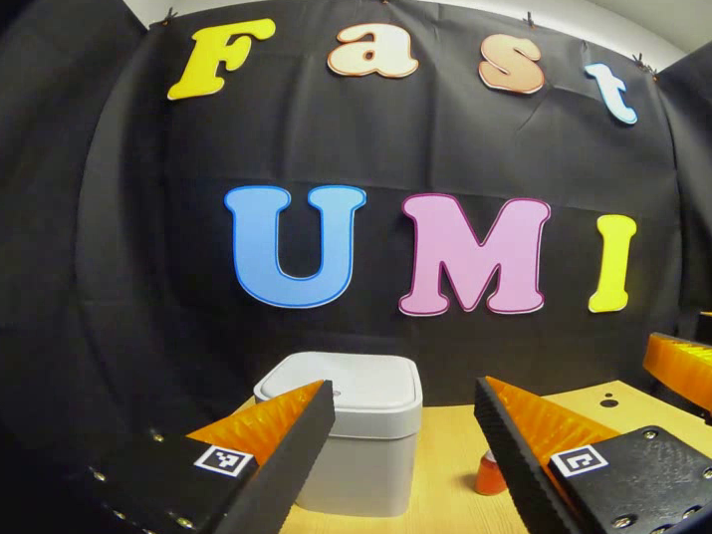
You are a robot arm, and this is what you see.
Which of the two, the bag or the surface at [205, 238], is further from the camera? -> not in frame
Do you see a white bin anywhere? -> yes
